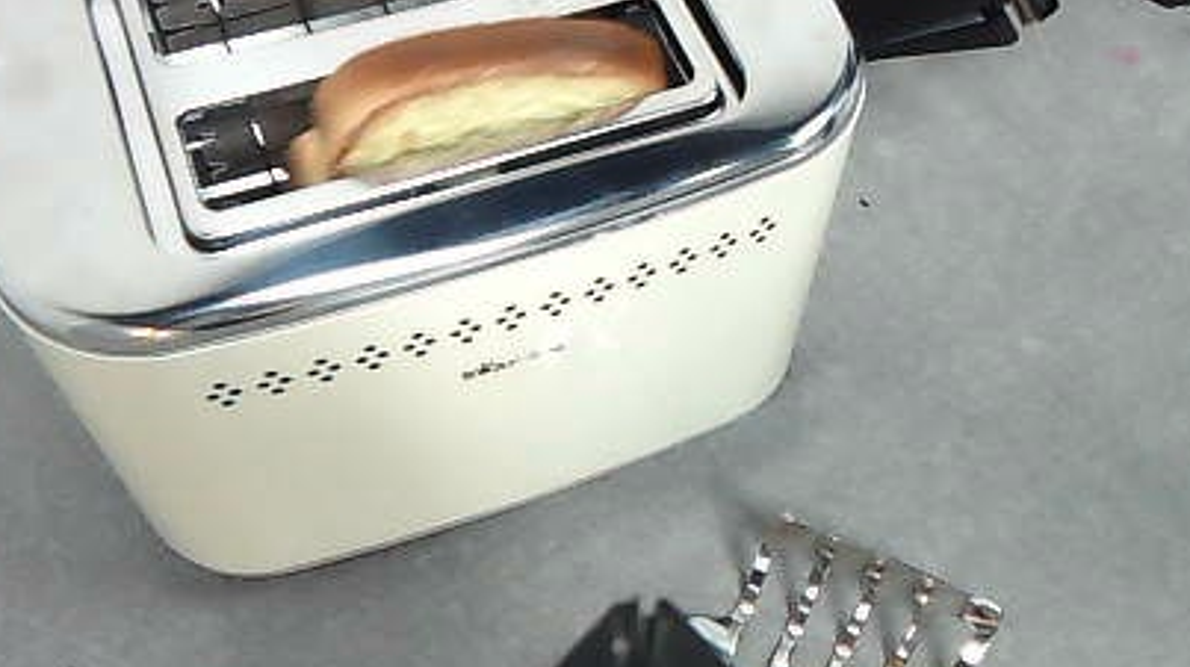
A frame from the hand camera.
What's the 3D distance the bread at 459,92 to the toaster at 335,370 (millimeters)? Around 81 mm
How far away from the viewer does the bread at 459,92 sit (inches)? Around 13.6 in
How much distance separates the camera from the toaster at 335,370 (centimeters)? Around 36.0 cm
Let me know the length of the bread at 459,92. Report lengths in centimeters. Around 10.0 cm
